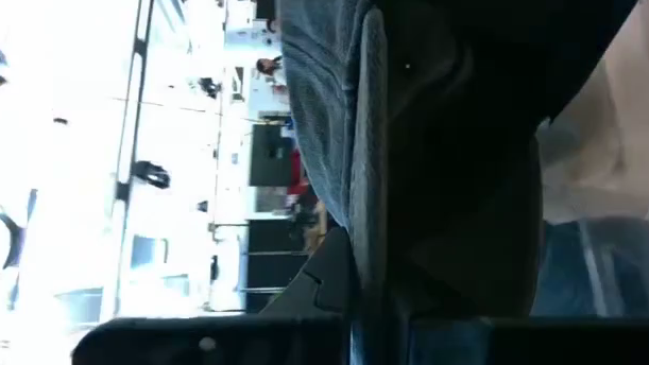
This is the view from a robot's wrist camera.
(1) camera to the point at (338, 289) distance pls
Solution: 0.068 m
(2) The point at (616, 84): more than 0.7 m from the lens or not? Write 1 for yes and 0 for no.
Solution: 0
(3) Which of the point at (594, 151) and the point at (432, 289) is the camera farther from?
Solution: the point at (594, 151)
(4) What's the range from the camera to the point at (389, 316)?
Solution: 0.073 m
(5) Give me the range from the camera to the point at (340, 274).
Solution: 0.074 m
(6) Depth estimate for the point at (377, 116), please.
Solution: 0.083 m
